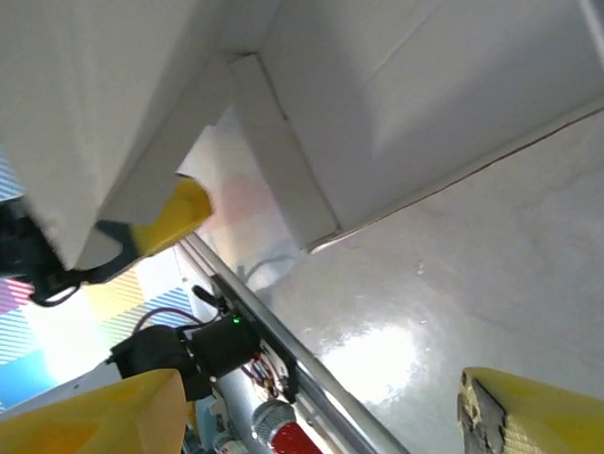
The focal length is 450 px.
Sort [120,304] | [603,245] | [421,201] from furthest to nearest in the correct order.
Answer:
[120,304] > [421,201] > [603,245]

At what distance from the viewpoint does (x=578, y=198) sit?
14.5 cm

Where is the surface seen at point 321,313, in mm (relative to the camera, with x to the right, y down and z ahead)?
(16, 69, 359)

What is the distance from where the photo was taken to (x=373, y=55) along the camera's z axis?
0.20 meters

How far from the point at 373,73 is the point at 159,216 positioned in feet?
0.46

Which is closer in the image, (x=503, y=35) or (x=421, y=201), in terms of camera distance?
(x=503, y=35)

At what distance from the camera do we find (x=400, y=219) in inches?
9.02

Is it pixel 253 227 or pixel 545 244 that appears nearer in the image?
pixel 545 244

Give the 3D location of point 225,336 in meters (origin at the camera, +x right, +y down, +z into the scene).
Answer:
(-0.086, 0.124, 0.508)

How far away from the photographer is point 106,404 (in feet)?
0.25

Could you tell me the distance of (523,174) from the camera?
15.9cm

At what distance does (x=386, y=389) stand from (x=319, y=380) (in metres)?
0.12

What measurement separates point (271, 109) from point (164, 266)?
584mm

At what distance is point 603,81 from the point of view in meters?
0.13

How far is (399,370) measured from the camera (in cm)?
28.5

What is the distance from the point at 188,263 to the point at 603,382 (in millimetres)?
649

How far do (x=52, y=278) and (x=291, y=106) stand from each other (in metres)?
0.18

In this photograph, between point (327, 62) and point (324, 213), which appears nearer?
point (327, 62)

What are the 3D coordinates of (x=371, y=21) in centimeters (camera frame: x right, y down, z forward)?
(3.1, -9.1, 19.5)

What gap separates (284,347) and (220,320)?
105 millimetres

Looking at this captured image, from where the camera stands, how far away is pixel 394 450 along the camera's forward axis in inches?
13.70

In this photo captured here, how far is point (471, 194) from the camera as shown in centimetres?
18.3

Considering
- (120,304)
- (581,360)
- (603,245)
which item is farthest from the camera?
(120,304)
